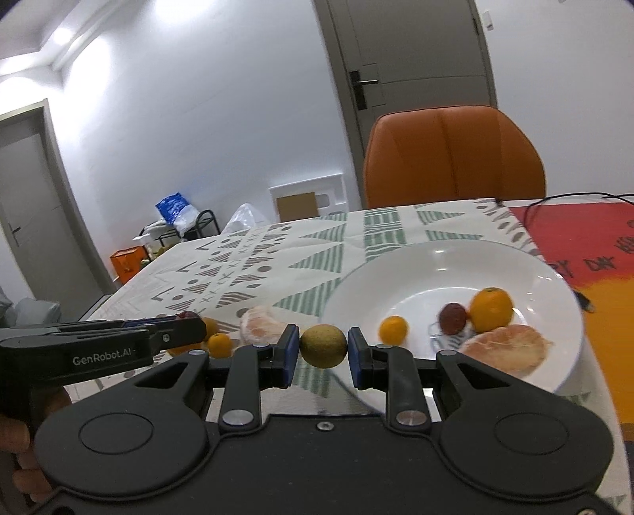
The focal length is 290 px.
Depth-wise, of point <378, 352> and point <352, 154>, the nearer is point <378, 352>.
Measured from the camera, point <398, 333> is 8.6 inches away.
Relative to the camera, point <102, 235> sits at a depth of 86.9 inches.
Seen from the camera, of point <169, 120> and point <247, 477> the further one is point <169, 120>.
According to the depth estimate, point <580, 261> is 10.0 inches from the camera.
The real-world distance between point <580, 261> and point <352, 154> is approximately 58.1 inches.
